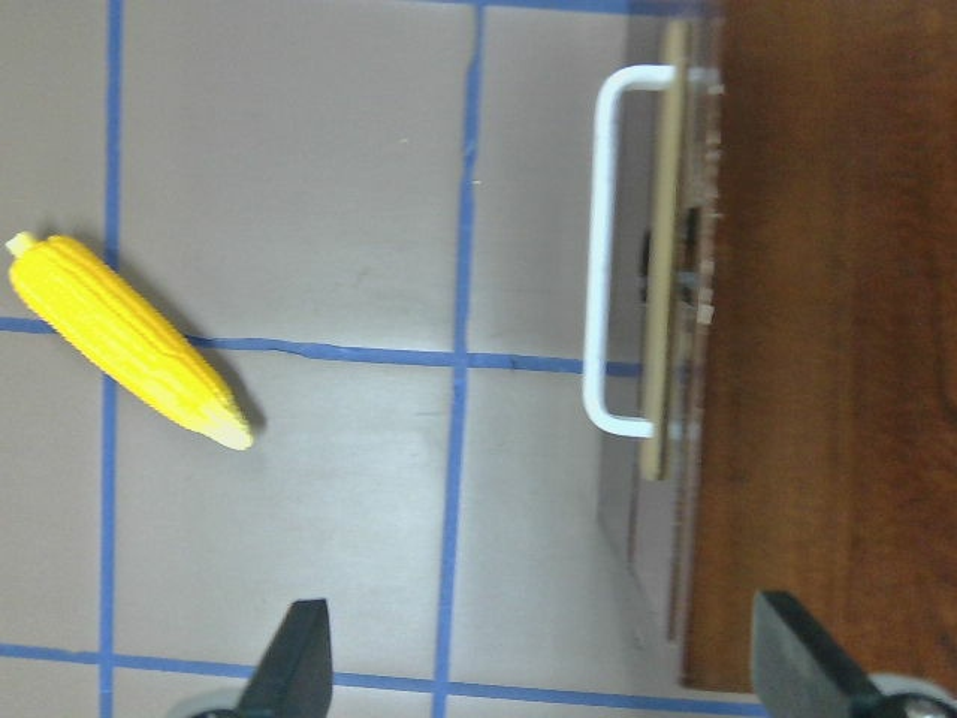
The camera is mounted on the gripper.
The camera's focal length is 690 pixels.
To land the fingertips on the corn located at column 62, row 280, translate the gripper 28 centimeters left, 8 centimeters up and 28 centimeters forward.
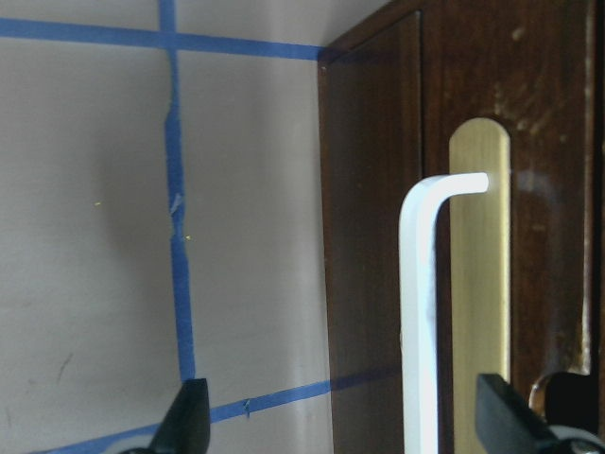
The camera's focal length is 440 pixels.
To land the fingertips on the white handle located at column 425, row 198, translate the gripper 3 centimeters right, 7 centimeters up and 1 centimeter forward.
